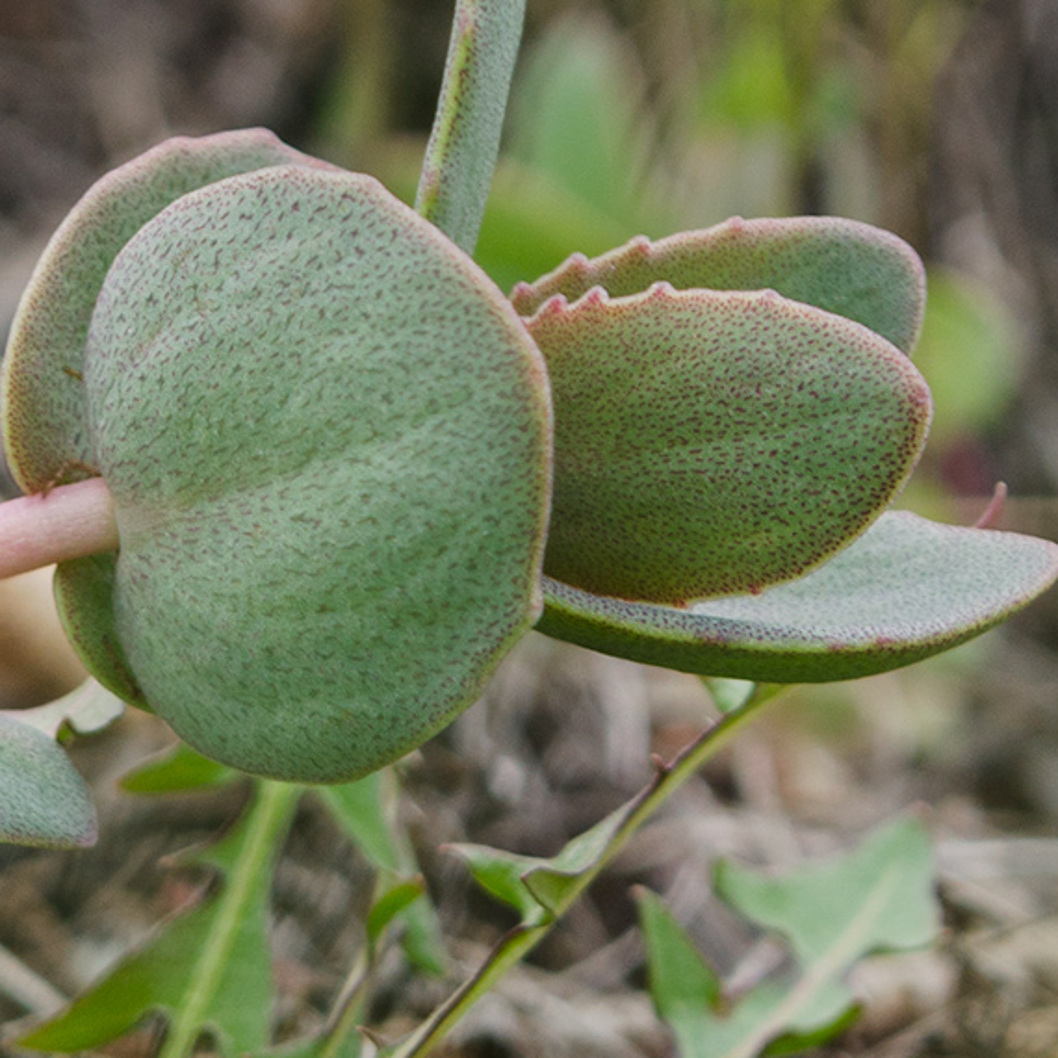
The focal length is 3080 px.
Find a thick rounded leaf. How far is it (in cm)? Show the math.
Position in the image: (312, 470)
Opposite edges: (286, 167), (340, 778)
Size in the image = √((340 − 286)² + (778 − 167)²) = 613 px
Real size ≈ 3.9 cm
Distance from the camera = focal length × real size ÷ size in the image = 3080 × 3.9 ÷ 613 = 19.6 cm
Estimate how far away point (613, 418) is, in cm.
20.3
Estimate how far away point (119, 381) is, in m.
0.205
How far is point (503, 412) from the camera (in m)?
0.189
